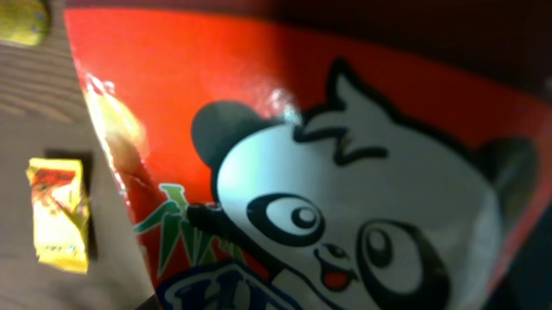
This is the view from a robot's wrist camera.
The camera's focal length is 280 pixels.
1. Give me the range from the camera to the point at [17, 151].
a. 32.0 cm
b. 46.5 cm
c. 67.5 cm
a
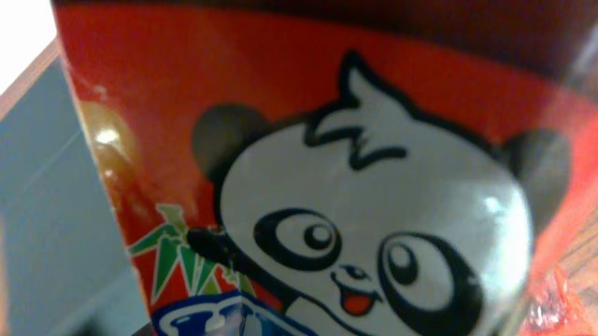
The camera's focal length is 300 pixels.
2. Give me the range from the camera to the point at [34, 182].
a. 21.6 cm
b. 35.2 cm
b
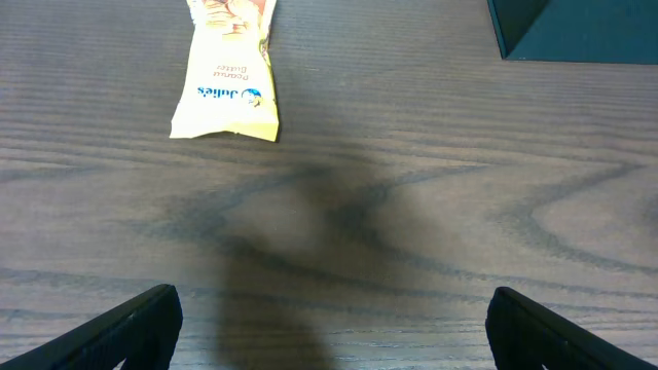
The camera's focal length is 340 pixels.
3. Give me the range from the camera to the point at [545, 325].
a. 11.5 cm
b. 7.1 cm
b
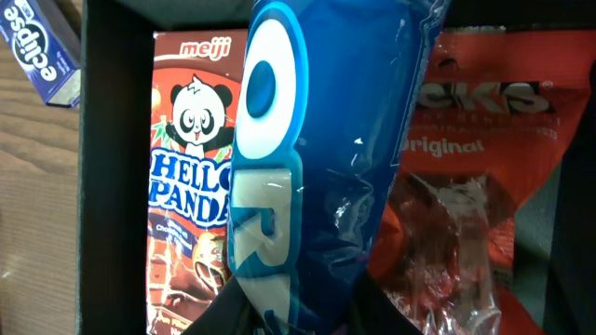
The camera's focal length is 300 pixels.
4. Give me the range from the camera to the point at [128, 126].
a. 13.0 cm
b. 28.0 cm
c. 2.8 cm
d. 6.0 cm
a
